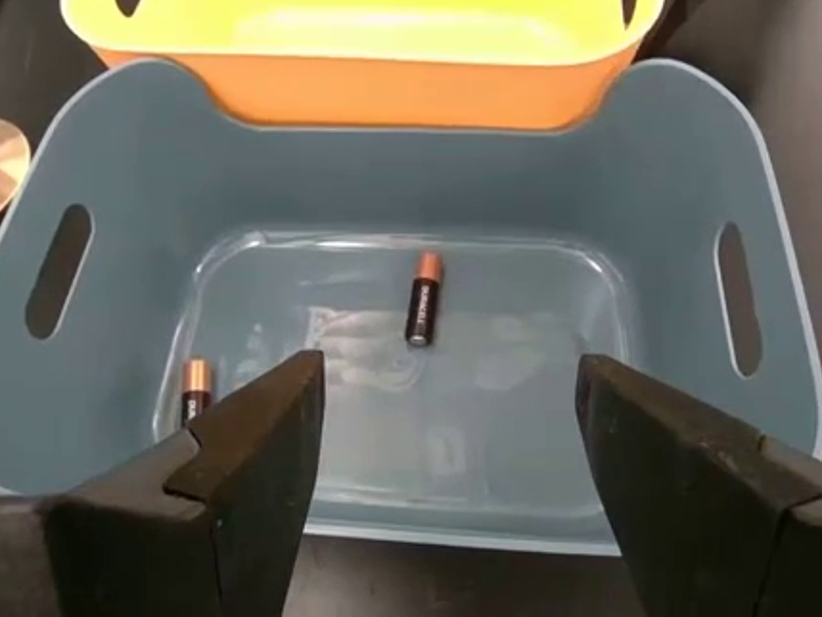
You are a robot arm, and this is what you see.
Prompt: Move the jaws to point at the yellow bin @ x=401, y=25: how far each way in cm?
Response: left 0.8 / up 7.3

